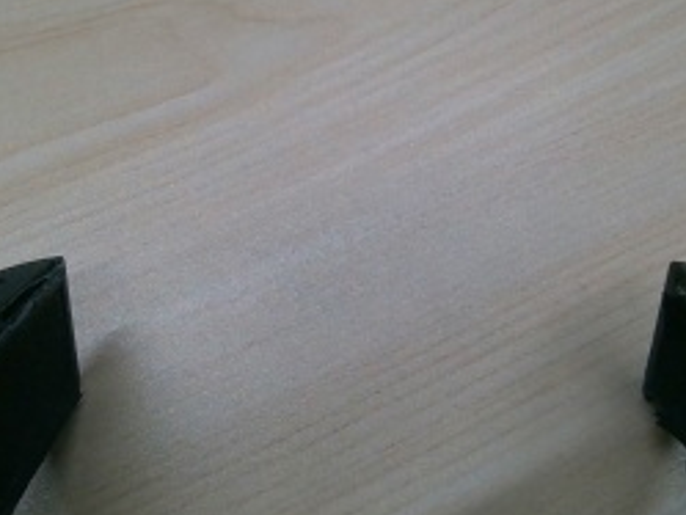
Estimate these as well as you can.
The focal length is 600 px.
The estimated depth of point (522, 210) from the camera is 0.12 m.
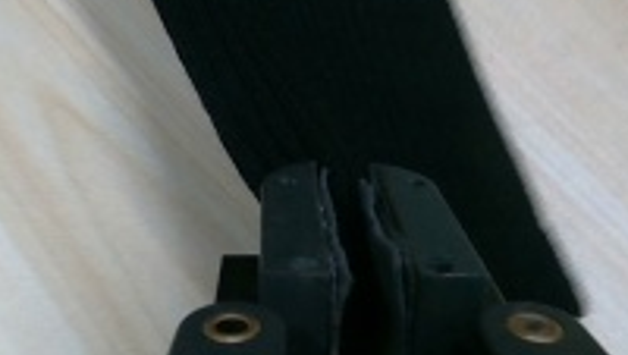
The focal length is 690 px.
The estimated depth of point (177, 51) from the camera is 0.15 m.
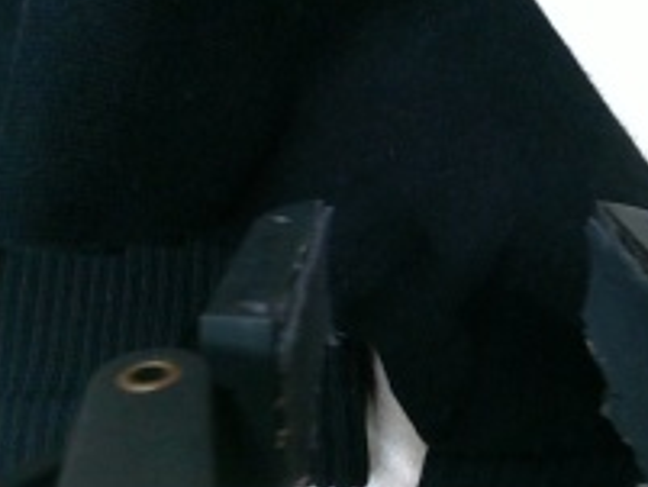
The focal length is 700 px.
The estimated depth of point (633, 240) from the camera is 0.08 m.
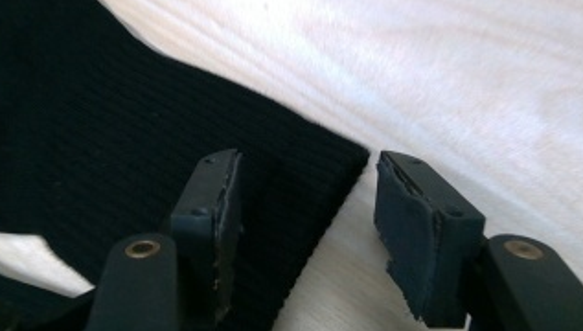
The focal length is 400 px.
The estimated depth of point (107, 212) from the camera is 0.12 m.
